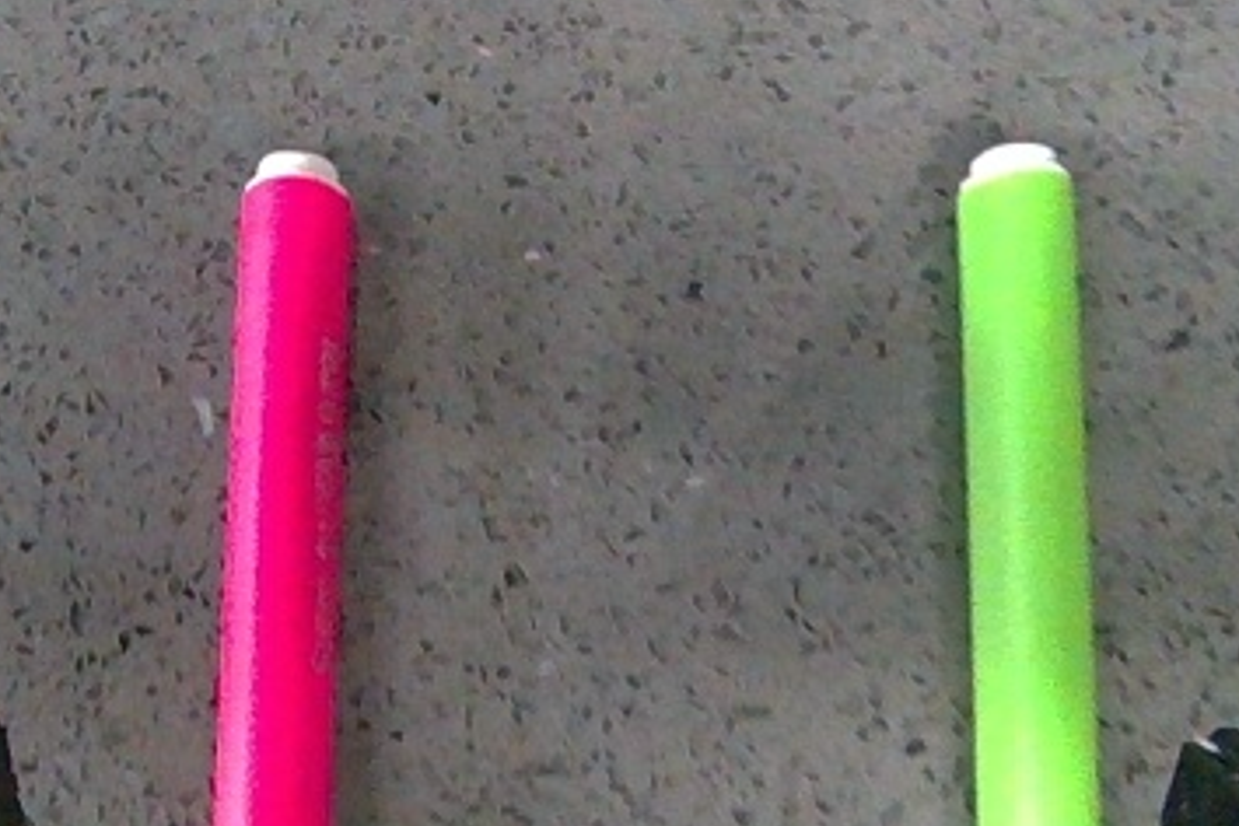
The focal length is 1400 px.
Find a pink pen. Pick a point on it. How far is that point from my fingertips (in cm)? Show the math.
Where the fingertips would meet: pixel (566, 767), depth ≈ 10.0 cm
Pink pen: pixel (295, 225), depth ≈ 19.3 cm
Forward = object depth - fingertip depth = 19.3 - 10.0 = 9.3 cm
Right of the fingertips ≈ -3.0 cm
Down from the fingertips ≈ -5.4 cm
Straight-line distance = sqrt(forward^2 + right^2 + down^2) = sqrt(9.3^2 + (-3.0)^2 + (-5.4)^2) = 11.2 cm
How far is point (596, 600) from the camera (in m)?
0.191
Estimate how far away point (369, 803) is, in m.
0.186
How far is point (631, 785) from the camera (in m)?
0.184
